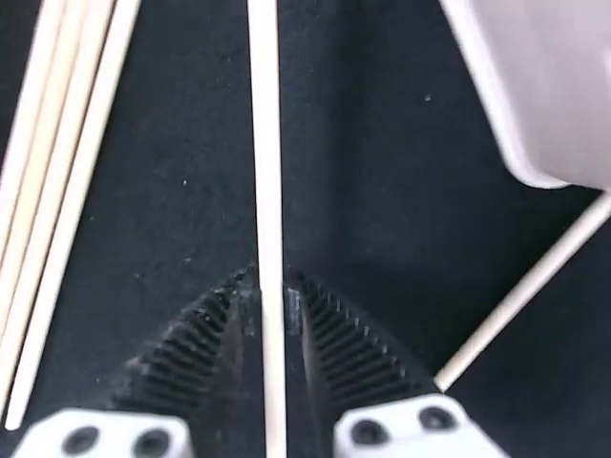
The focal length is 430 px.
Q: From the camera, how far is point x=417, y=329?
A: Somewhere near 16.4 cm.
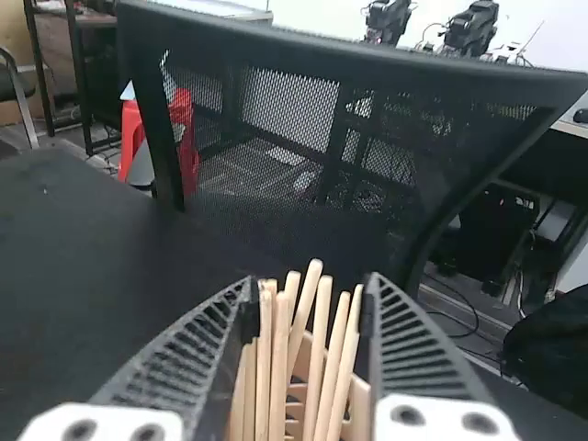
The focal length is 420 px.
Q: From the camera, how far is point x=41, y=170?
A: Somewhere near 52.6 cm.
